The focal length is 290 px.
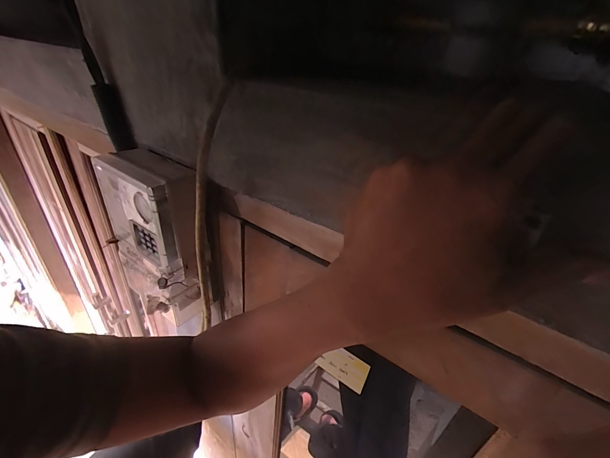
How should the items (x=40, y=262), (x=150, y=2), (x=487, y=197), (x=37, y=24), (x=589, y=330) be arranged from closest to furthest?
(x=487, y=197) < (x=589, y=330) < (x=150, y=2) < (x=37, y=24) < (x=40, y=262)

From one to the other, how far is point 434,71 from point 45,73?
1.983ft

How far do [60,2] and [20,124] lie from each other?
96.8cm

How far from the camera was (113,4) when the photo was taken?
1.150ft

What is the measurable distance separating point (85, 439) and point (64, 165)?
3.185 ft

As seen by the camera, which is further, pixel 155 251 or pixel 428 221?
pixel 155 251

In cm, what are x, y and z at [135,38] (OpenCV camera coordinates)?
(-23.5, -26.4, 40.4)

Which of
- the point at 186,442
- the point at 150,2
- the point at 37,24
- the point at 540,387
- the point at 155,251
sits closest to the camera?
the point at 540,387

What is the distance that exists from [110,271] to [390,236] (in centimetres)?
119.3

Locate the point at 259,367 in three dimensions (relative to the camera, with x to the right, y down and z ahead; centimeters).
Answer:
(-3.6, 11.0, 23.0)

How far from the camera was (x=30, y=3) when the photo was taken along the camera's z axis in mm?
412

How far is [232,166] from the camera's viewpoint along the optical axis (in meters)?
0.311

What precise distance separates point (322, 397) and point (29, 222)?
1.592 metres

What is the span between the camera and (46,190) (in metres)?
1.189

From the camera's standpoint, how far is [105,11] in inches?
14.81

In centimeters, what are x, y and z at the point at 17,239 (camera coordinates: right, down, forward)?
(-137.6, 5.2, 139.8)

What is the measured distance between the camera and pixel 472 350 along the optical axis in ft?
0.802

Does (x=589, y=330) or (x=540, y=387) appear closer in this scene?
(x=589, y=330)

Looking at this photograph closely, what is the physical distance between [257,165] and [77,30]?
0.985ft

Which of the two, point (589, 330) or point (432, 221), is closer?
point (432, 221)

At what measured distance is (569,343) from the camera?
19.3cm

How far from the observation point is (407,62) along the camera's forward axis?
1.113 ft

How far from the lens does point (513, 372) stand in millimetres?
230
